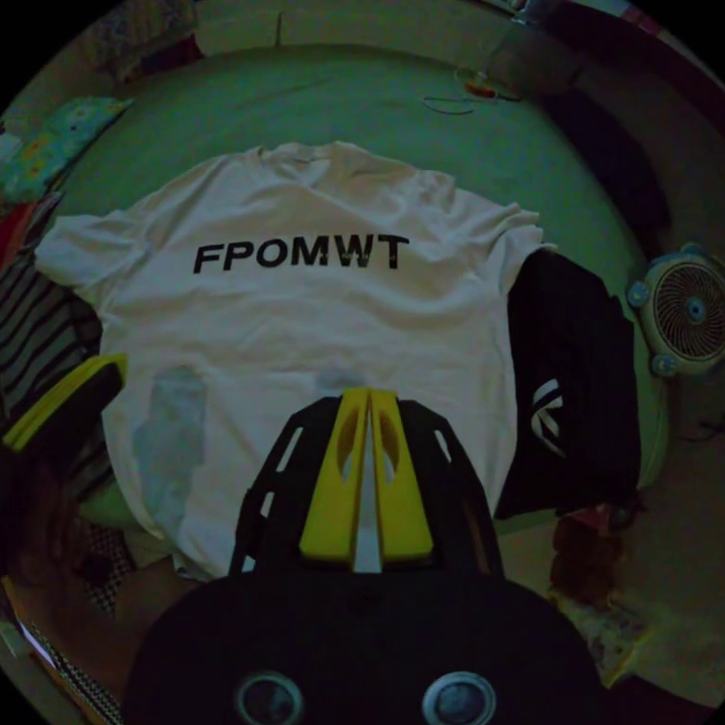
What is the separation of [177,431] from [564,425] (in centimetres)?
58.2

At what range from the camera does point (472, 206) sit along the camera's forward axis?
0.460m

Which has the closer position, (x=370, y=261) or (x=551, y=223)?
(x=370, y=261)

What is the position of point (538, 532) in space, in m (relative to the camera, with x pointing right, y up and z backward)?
(0.913, -0.842, -0.970)

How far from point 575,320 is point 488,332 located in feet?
0.503

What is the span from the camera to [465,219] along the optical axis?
447 mm

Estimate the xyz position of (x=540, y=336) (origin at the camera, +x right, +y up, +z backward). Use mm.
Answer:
(264, 47, -342)

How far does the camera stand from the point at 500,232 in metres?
0.431

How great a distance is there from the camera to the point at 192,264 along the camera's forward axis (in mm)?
379

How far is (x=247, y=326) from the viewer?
1.217 feet

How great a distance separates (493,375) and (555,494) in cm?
27.4

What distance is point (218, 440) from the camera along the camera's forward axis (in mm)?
334

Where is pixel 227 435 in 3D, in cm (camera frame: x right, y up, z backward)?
(-19.3, -9.8, -33.7)

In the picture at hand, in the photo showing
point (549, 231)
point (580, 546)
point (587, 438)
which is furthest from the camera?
point (580, 546)

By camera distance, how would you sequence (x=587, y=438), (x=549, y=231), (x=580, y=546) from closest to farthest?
1. (x=587, y=438)
2. (x=549, y=231)
3. (x=580, y=546)

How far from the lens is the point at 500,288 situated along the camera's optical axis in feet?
1.242

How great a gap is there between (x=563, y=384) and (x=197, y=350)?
1.783ft

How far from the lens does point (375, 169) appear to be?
0.445 m

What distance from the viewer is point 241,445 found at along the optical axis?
336 millimetres

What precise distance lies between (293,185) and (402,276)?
24.5cm

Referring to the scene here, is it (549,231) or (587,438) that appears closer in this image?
(587,438)

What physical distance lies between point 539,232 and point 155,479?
2.596ft
